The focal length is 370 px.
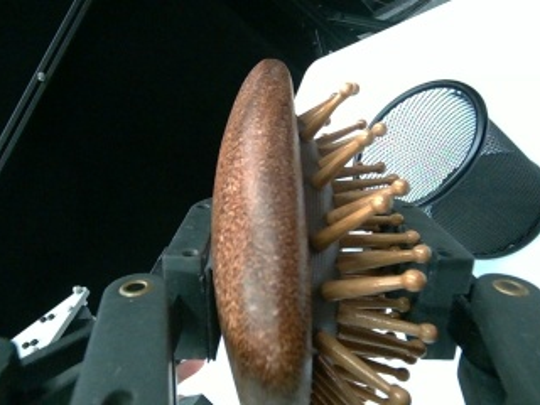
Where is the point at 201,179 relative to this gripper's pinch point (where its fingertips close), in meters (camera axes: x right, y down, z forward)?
(-0.260, -0.090, 1.237)

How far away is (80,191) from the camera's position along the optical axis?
1.105 m

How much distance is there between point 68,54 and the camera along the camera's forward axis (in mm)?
1060

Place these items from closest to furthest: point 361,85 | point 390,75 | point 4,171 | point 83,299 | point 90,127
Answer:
point 83,299 → point 390,75 → point 361,85 → point 4,171 → point 90,127

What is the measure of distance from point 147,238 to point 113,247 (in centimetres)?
10.9

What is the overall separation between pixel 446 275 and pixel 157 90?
130.0 cm

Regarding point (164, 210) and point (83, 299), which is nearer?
point (83, 299)

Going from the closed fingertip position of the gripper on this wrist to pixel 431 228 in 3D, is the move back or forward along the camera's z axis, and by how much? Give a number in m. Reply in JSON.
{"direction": "back", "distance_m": 0.026}

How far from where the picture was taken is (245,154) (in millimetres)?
68

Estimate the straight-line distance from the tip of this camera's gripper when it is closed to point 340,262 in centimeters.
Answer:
3.0

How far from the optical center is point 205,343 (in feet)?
0.257

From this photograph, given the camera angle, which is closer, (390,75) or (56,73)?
(390,75)

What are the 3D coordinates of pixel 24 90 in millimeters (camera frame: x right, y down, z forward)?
(-672, -307, 997)

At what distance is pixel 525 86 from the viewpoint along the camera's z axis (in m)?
0.284

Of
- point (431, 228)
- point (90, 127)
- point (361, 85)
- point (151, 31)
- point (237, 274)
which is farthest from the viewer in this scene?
point (151, 31)

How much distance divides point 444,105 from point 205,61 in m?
1.259

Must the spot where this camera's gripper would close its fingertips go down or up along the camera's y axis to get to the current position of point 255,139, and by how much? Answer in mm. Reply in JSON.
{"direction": "up", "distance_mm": 18}

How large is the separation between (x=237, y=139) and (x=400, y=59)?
1.451 ft

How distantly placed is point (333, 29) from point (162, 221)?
3.427 ft

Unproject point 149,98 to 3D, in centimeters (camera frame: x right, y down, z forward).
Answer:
(-40.3, -34.7, 122.3)

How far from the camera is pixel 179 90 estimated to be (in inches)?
50.76

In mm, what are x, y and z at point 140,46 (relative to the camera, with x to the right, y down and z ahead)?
(-424, -513, 1200)

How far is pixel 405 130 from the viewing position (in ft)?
0.848

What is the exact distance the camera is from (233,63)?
141.8 centimetres

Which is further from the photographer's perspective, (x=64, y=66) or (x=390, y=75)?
(x=64, y=66)

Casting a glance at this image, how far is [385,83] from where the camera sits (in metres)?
0.426

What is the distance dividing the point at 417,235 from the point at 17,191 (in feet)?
3.856
